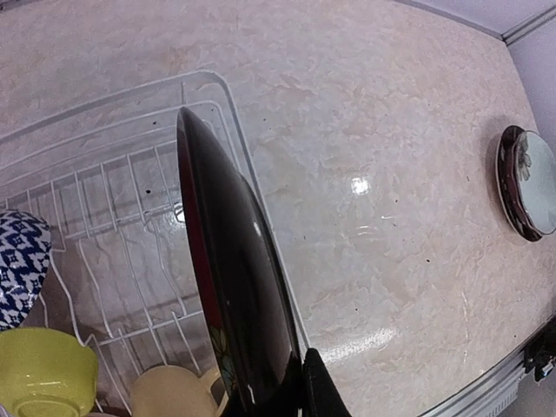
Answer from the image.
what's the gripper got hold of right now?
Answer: it's holding a dark, glossy plate or shallow dish by its edge.
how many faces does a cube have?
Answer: six faces
Tell me the distance from the camera to point (332, 66). Round it. Reply in plain English.
Answer: Close to 15 inches.
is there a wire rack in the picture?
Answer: yes, there is
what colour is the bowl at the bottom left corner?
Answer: it's a yellow-green colour.
